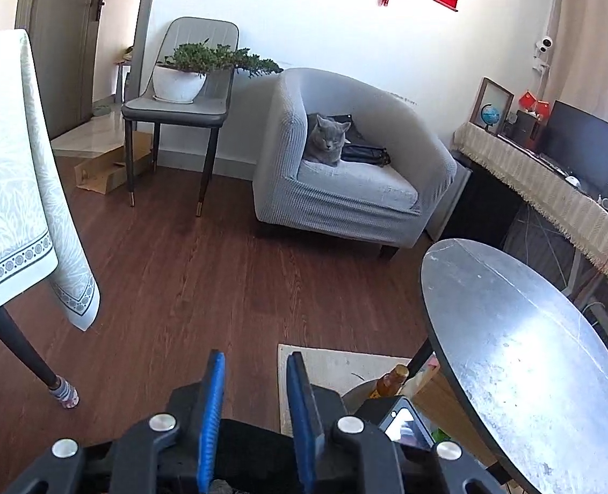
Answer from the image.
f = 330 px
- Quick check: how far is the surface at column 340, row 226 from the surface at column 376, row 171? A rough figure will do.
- 0.3 meters
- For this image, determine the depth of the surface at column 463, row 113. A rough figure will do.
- 1.6 meters
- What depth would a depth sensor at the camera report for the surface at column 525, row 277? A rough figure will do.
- 0.5 meters
